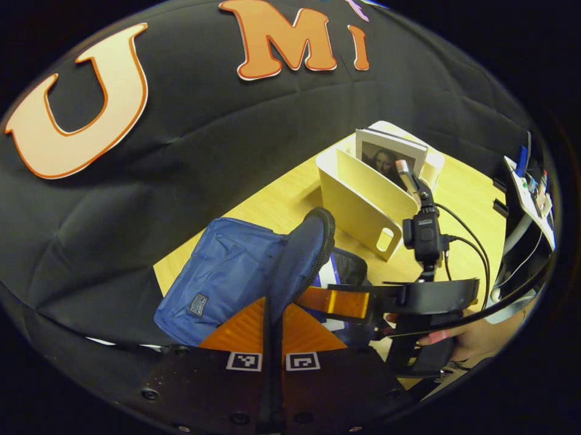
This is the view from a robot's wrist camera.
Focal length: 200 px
Tell me if the blue schoolbag near 225,272 is beyond 60 cm from the camera. Write 1 for yes and 0 for no. Answer: 0
Tell me if the point at 359,104 is beyond 160 cm from the camera. Write 1 for yes and 0 for no. Answer: 0
Tell me if the point at 277,131 is beyond 30 cm from the camera. Write 1 for yes and 0 for no. Answer: 1
Tell me if the point at 293,123 is beyond 100 cm from the camera. Write 1 for yes and 0 for no. Answer: 0
